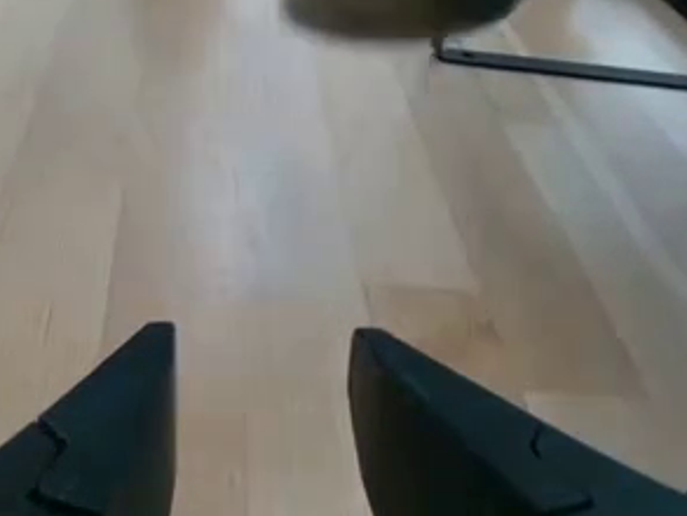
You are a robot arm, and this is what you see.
### Guess how far pixel (216, 498) is from the lens. (in centimetres)
21.3 centimeters

### What's the as-the-crow-flies distance from pixel (531, 374) to pixel (10, 87) (centimetres)?
26.2 centimeters

### Okay, pixel (533, 29) versus pixel (3, 277): which one's closer to the camera?
Pixel (3, 277)

### Find the depth of pixel (531, 374). (in centimetres)
28.1 centimeters

### Depth estimate for pixel (10, 87), please. (in centimetres)
34.6 centimeters

